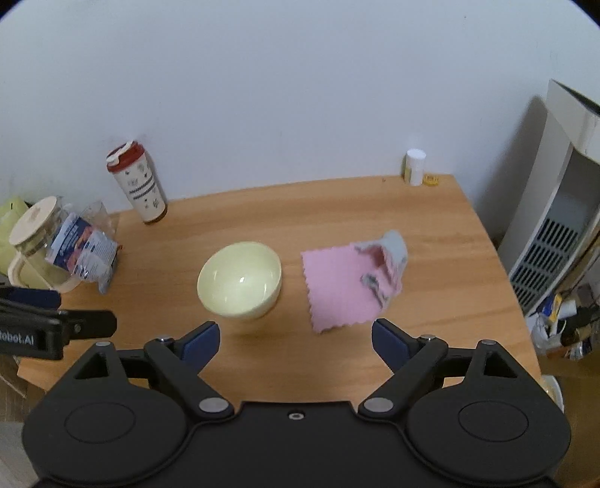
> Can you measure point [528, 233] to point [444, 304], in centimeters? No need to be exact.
26 centimeters
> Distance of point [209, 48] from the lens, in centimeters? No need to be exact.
36 centimeters
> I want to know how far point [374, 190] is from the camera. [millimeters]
522 millimeters
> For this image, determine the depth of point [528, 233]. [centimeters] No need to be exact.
39 centimeters
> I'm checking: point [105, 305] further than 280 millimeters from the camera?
yes
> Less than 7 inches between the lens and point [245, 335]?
no
